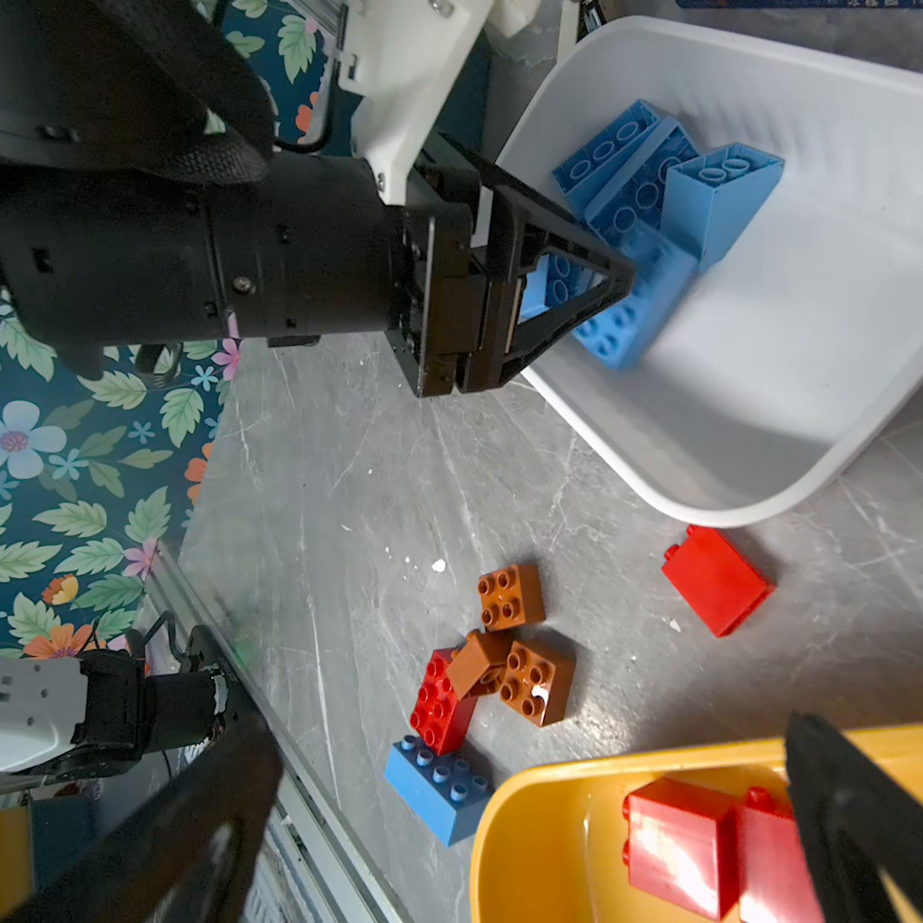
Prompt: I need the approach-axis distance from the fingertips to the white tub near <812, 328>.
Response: About 17.2 centimetres

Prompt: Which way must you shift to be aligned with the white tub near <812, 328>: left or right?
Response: Right

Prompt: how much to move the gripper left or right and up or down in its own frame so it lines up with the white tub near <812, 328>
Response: 13.4 centimetres right, 2.5 centimetres up

